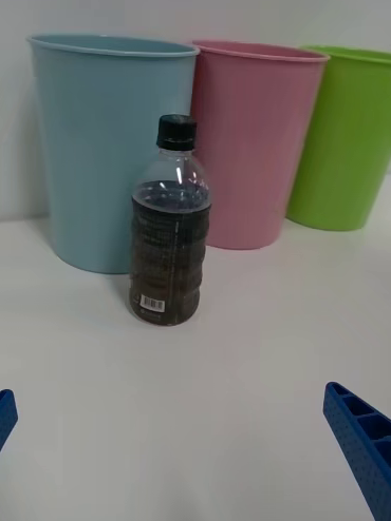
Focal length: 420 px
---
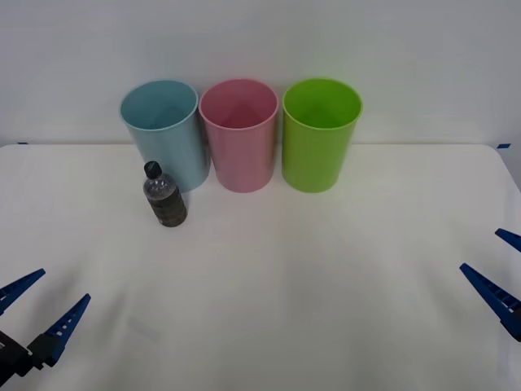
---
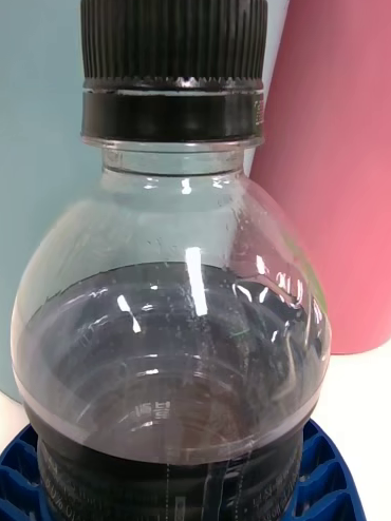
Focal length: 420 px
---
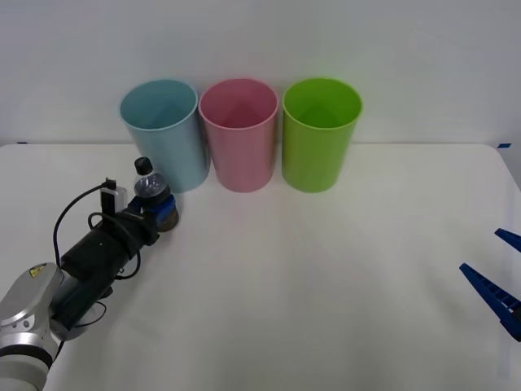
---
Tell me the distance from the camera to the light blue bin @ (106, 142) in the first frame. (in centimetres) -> Close to 38.3cm.
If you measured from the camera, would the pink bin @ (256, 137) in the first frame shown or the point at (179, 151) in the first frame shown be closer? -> The point at (179, 151) in the first frame shown, by the look of it.
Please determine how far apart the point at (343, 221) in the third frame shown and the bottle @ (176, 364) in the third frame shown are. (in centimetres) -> Around 17.8cm, point to point.
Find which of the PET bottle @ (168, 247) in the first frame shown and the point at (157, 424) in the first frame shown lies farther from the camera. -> The PET bottle @ (168, 247) in the first frame shown is further.
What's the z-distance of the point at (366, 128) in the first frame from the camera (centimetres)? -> Roughly 53.6cm from the viewpoint.
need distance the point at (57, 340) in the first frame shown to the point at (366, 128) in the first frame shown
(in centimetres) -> About 44.7cm, straight-line.
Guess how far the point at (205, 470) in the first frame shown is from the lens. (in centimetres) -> Around 25.9cm.
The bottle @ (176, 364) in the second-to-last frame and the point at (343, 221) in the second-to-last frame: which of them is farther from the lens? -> The point at (343, 221) in the second-to-last frame, I'd say.
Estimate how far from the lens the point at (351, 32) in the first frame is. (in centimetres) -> Roughly 63.7cm.
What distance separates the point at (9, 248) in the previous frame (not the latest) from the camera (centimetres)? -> Around 15.9cm.
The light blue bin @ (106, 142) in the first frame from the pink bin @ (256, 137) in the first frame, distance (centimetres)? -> Best guess: 16.9cm.
